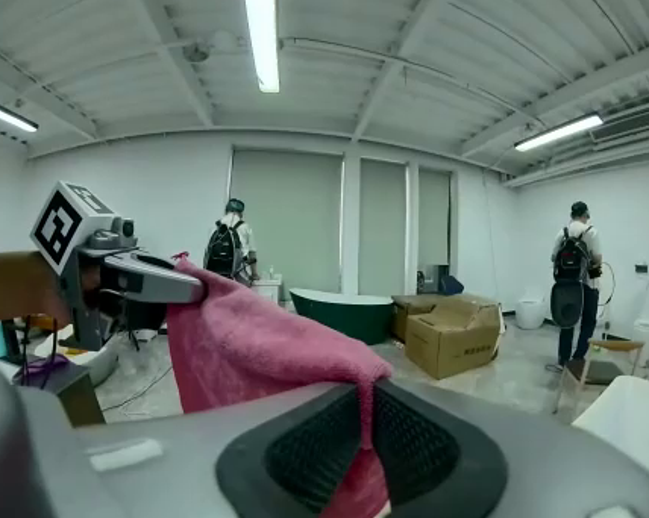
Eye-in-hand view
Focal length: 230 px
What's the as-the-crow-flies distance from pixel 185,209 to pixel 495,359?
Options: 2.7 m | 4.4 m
4.4 m
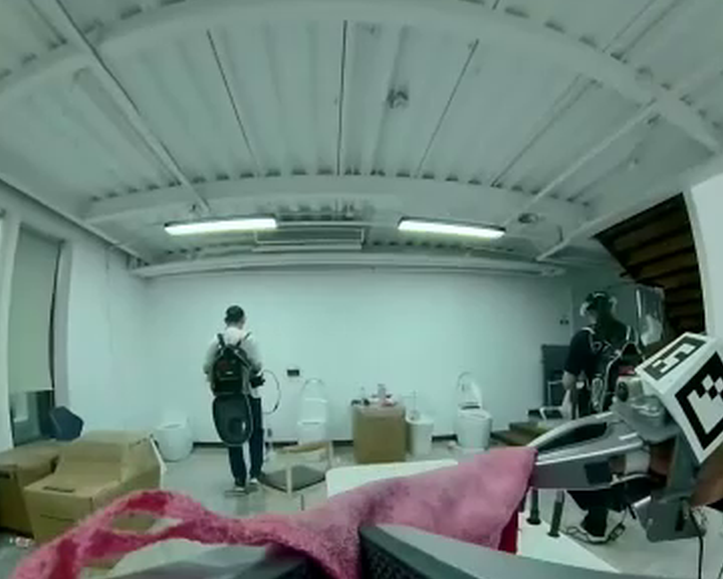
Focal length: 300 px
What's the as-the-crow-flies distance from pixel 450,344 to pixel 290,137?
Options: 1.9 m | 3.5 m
3.5 m
